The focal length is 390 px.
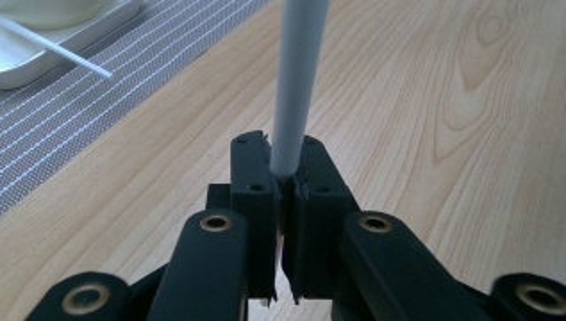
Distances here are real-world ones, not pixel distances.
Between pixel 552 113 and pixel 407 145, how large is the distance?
0.314ft

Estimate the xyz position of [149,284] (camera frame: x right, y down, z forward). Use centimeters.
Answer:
(-2.4, 2.3, 6.8)

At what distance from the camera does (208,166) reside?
0.676 feet

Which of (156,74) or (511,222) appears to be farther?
(156,74)

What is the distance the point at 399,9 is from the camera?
32.2 centimetres

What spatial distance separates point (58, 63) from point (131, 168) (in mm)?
112

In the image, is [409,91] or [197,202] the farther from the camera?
[409,91]

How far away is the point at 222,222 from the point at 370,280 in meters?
0.031

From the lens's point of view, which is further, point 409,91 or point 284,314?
point 409,91

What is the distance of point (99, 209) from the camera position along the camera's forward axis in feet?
0.606

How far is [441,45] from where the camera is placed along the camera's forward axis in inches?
11.43

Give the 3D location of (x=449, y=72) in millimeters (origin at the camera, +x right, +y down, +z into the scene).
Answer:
(109, -58, 269)

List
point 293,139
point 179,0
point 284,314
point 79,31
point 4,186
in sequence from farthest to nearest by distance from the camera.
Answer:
point 179,0 > point 79,31 > point 4,186 > point 284,314 > point 293,139

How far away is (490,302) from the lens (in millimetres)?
64

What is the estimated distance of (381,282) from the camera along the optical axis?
0.063m

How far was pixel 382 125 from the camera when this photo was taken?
0.233 meters

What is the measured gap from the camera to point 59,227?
177 mm

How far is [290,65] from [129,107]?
185mm

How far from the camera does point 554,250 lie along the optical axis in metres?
0.184

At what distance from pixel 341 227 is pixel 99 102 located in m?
0.205

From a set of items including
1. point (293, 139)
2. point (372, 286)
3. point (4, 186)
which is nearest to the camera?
point (372, 286)

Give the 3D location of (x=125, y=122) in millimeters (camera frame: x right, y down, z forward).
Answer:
(-94, -23, 225)

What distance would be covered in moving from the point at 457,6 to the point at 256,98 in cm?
19.8
